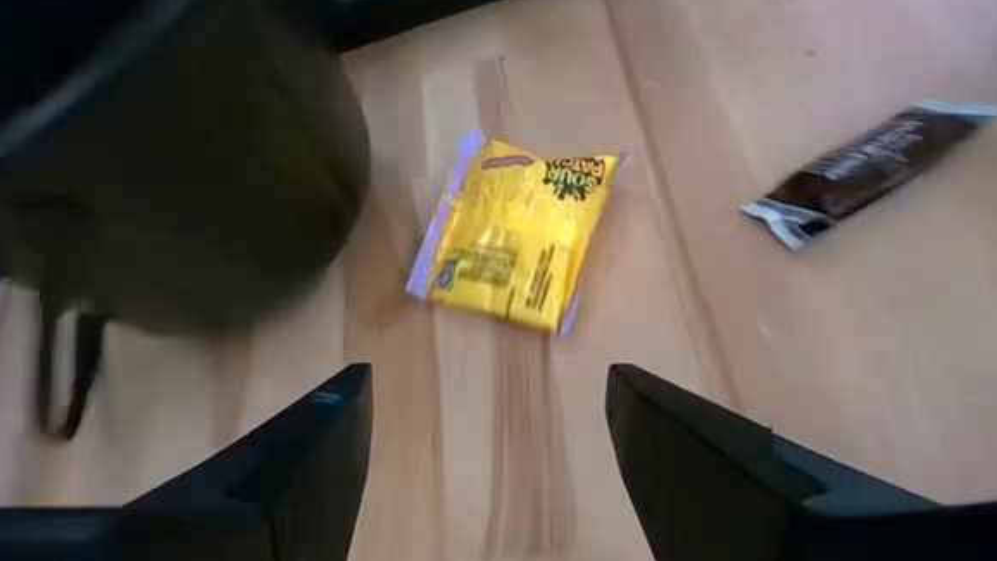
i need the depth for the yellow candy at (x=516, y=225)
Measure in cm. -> It's roughly 22.1 cm from the lens.
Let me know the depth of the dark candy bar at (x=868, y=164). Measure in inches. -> Approximately 7.5 in.
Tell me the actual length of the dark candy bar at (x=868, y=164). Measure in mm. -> Looks like 80 mm.
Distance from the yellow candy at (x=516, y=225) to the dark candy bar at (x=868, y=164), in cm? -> approx 12.2 cm
